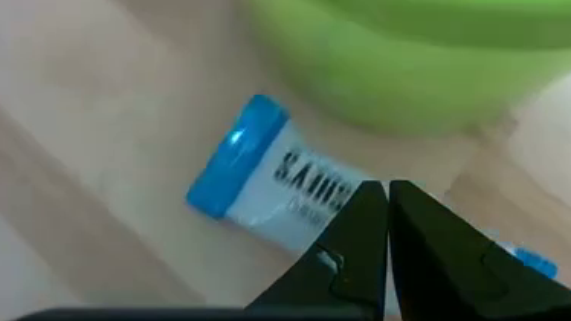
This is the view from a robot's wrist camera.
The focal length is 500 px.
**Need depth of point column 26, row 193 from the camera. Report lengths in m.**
0.144

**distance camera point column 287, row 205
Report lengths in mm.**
126

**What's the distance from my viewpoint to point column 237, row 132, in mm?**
133

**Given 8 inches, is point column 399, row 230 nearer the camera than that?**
yes

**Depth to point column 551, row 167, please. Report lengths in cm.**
14.5

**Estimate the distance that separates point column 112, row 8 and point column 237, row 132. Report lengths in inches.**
2.6

